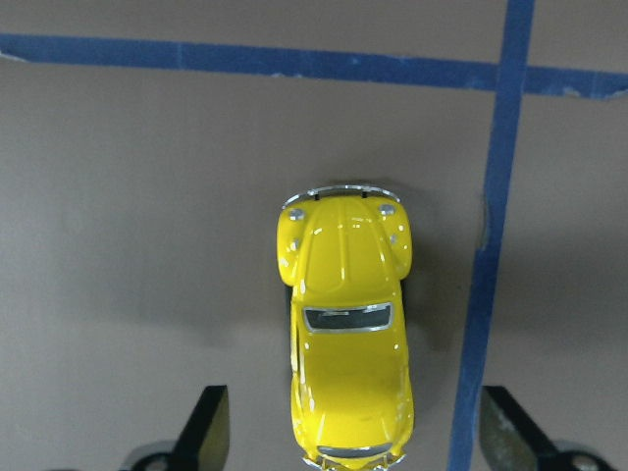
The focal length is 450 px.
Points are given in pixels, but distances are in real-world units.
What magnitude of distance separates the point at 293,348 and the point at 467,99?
0.112 metres

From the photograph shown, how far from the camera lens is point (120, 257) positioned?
0.598 feet

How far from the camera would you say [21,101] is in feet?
0.564

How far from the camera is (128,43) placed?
16.8cm

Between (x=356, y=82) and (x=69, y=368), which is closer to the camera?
(x=356, y=82)

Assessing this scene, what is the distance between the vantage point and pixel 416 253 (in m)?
0.181

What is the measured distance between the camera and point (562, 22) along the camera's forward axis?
0.166 m

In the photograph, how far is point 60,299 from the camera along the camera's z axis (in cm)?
18.6

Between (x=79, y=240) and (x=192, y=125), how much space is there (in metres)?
0.065

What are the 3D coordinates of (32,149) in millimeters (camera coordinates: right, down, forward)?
(-110, -33, 175)

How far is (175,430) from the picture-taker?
19.6 cm

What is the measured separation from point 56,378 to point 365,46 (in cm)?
18.4

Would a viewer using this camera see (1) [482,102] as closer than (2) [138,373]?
Yes

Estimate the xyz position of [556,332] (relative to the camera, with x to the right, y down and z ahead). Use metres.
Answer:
(0.098, 0.040, 0.187)

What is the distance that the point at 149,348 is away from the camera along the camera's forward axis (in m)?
0.189

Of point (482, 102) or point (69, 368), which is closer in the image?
point (482, 102)

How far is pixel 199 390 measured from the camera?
0.192 m

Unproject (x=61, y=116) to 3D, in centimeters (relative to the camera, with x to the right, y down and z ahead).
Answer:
(-9.8, -4.5, 17.3)

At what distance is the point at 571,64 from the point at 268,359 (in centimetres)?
16.5

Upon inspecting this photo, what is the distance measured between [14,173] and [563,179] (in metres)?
0.214
